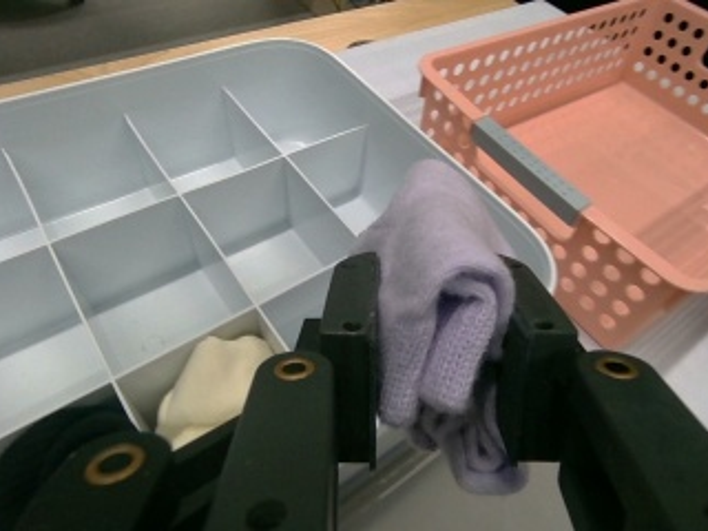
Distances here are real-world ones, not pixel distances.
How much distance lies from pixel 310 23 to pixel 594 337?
1.404 ft

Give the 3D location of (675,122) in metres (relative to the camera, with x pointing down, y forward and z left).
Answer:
(-0.133, 0.428, -0.299)

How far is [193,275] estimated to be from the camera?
0.930 feet

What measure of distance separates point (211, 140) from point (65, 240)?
12.7 cm

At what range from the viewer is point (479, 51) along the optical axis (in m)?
0.32

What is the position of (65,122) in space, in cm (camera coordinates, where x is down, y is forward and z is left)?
(-7.7, 26.7, 15.6)

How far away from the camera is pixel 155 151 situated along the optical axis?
0.31 metres

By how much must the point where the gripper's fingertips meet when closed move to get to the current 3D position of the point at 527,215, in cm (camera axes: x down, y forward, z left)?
(-3.7, 16.6, -8.7)

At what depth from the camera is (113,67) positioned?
433mm

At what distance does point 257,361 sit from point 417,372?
0.466ft

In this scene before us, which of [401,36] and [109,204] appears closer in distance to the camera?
[109,204]

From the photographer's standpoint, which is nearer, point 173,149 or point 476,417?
point 476,417

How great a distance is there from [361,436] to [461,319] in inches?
0.96

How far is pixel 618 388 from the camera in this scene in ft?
0.20

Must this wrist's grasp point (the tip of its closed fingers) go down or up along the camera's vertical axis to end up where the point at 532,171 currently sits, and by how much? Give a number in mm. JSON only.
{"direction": "up", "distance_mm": 56}

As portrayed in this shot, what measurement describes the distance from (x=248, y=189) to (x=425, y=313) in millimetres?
215

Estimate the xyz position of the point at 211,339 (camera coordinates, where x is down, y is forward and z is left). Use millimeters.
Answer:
(31, 202, 59)

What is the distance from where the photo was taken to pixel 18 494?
0.546 feet

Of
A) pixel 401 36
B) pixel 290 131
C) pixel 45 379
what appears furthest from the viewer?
pixel 401 36

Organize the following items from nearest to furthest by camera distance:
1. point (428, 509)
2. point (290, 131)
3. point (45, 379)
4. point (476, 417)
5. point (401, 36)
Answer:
point (476, 417)
point (428, 509)
point (45, 379)
point (290, 131)
point (401, 36)

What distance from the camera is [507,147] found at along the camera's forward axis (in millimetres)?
255

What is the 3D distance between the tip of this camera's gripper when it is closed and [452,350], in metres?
0.04

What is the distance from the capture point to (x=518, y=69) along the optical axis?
360 millimetres

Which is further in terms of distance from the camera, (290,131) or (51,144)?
(290,131)

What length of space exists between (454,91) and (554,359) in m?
0.24

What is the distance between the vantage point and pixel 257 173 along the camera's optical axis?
269mm

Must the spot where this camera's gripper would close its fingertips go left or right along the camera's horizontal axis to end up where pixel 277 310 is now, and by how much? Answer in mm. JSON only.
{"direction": "left", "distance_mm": 51}
